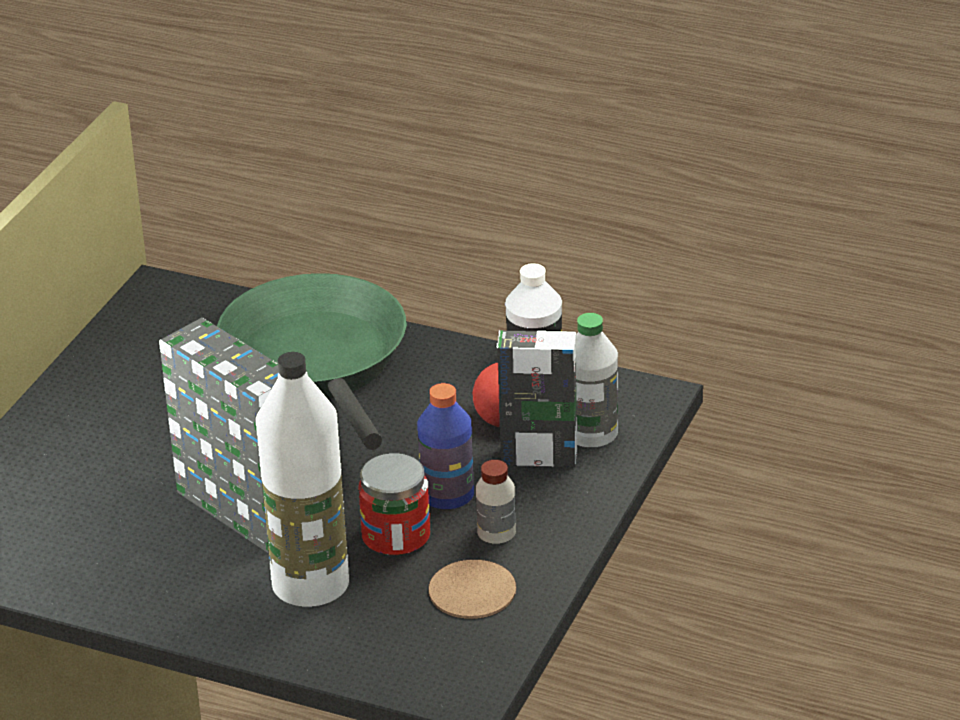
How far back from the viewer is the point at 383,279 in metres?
5.44

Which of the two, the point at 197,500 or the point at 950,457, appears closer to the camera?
the point at 197,500

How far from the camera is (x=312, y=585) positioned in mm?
3198

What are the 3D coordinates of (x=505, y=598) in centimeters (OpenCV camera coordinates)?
(2.9, 26.9, 321.0)

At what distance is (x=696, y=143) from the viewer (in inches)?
228.59

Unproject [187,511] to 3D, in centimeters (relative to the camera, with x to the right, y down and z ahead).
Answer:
(-34.6, 17.9, 336.4)

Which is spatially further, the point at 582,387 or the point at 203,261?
the point at 203,261

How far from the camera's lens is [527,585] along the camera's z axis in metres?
3.23

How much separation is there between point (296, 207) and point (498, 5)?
910 mm

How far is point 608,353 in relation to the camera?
133.12 inches

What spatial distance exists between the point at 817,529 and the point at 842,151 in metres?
1.22

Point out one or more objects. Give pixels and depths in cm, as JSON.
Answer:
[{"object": "pan", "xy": [324, 330], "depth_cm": 365.3}]

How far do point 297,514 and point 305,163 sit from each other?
2.72 metres

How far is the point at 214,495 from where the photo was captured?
10.921ft

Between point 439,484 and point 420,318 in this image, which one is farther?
point 420,318

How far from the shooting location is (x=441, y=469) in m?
3.32

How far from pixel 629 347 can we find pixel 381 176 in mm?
780

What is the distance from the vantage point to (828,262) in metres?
5.43
